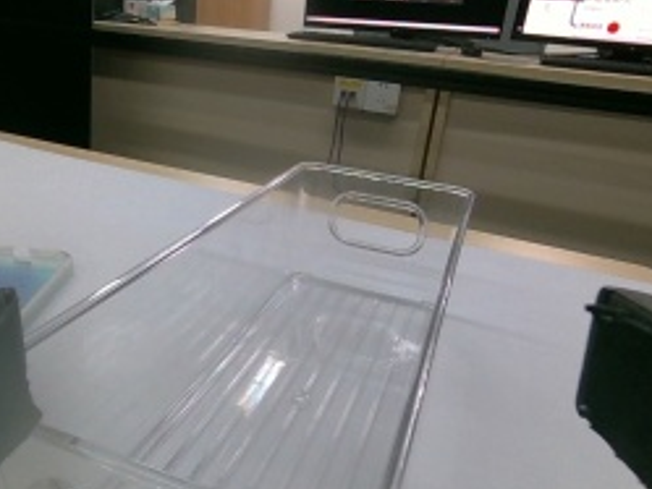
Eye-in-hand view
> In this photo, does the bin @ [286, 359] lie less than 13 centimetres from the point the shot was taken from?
No.
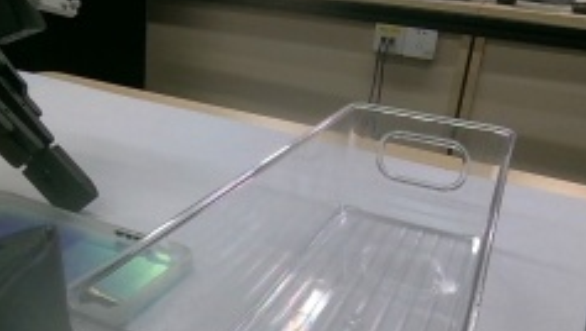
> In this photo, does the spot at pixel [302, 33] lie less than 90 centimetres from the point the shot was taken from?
No.
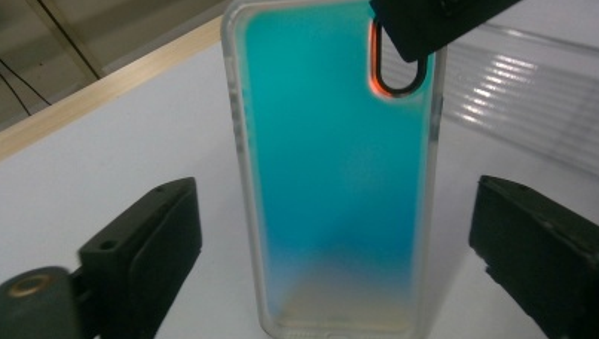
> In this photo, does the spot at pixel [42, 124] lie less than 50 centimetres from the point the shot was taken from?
Yes.
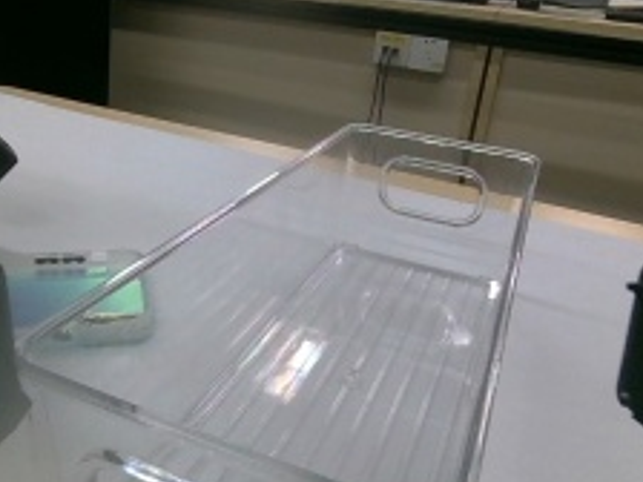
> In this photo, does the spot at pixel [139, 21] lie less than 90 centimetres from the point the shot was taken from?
No.
